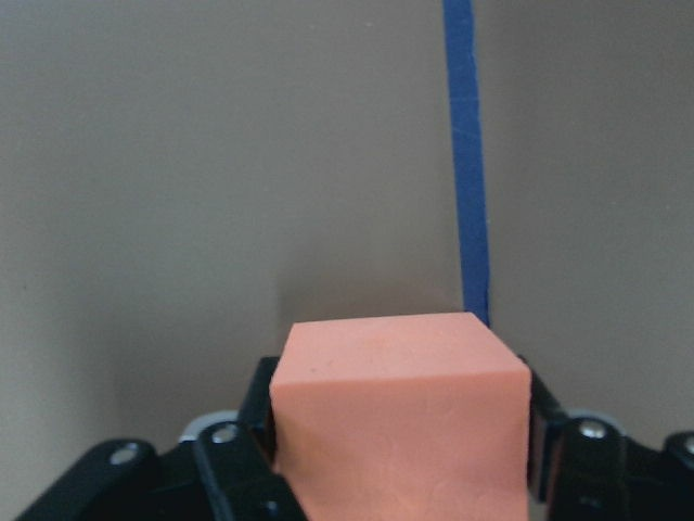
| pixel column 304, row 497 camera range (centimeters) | 12.4 |
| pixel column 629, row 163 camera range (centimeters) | 17.1 |
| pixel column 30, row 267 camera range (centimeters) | 17.3 |
